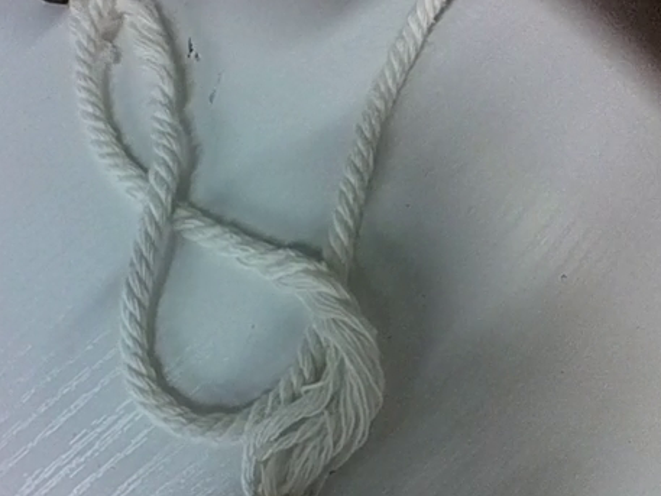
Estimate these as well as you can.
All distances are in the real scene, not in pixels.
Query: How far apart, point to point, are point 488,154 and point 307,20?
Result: 61mm.
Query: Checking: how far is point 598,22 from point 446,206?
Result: 92mm.
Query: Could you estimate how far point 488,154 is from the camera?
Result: 120mm.
